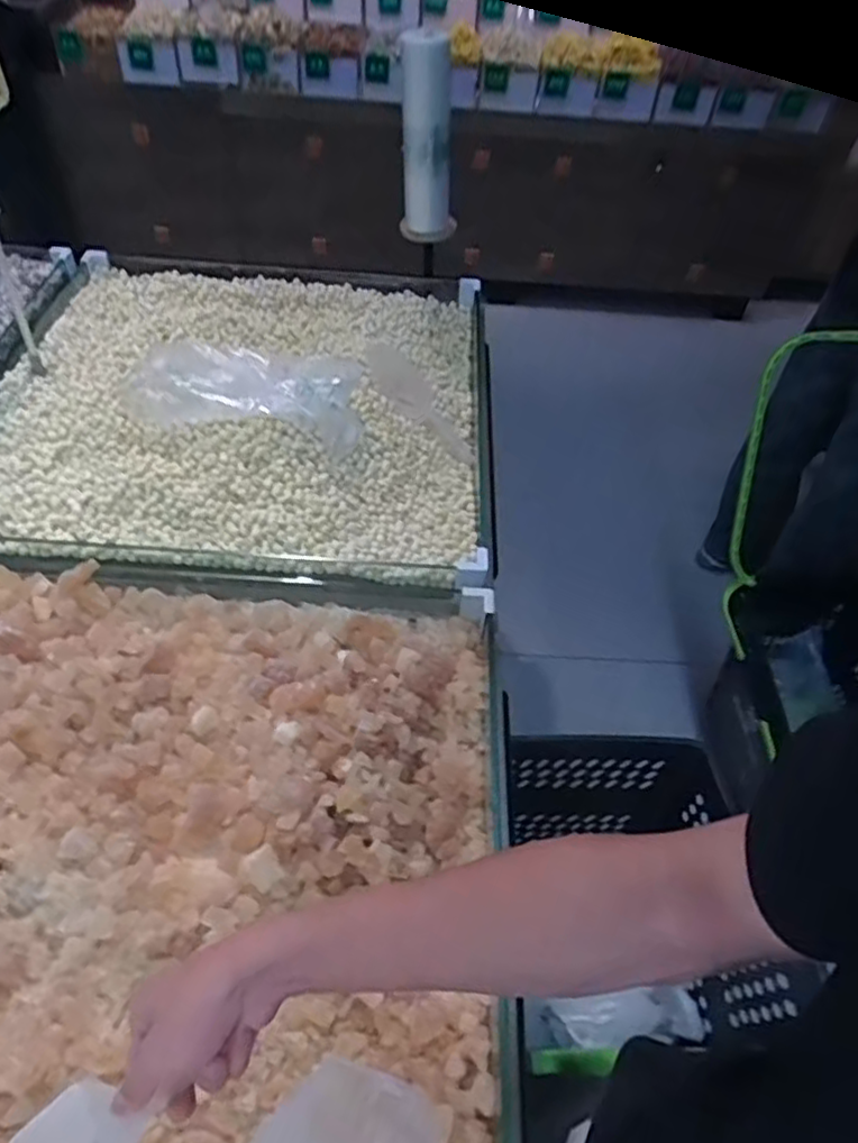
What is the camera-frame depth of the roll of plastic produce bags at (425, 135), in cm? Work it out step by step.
Edges: (427, 28), (427, 244)
Actual size across the view ≈ 36.8 cm
Size in pixels = 244 − 28 = 216 px
Focal length ≈ 750 px
Depth = focal length × actual size / size in pixels = 750 × 36.8 / 216 = 127.8 cm
